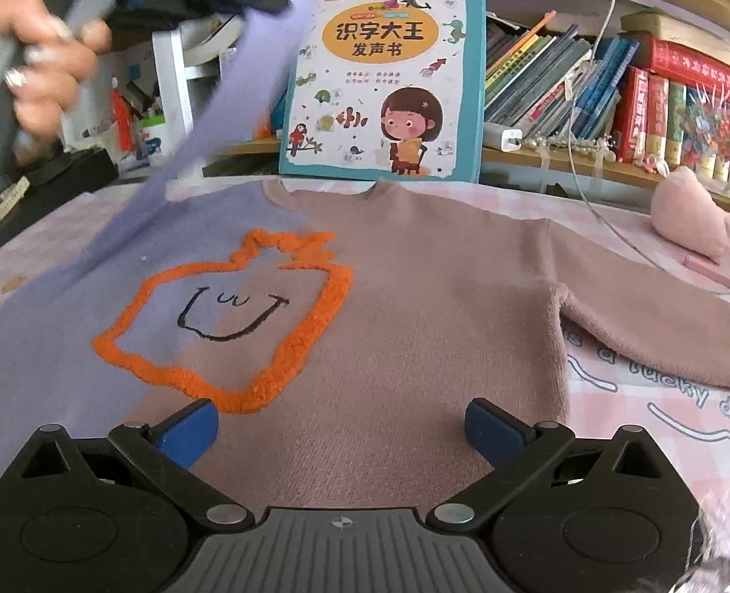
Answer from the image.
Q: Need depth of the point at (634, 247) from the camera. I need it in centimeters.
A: Estimated at 29.5 centimeters.
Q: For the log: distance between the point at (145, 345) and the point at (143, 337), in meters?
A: That's roughly 0.009 meters.
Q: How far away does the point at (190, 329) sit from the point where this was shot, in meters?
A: The camera is 0.207 meters from the point at (190, 329).
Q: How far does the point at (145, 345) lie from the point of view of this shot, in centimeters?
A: Roughly 18.9 centimeters from the viewpoint.
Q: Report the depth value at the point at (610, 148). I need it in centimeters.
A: Around 42.8 centimeters.
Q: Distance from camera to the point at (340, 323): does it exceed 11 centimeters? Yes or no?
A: yes
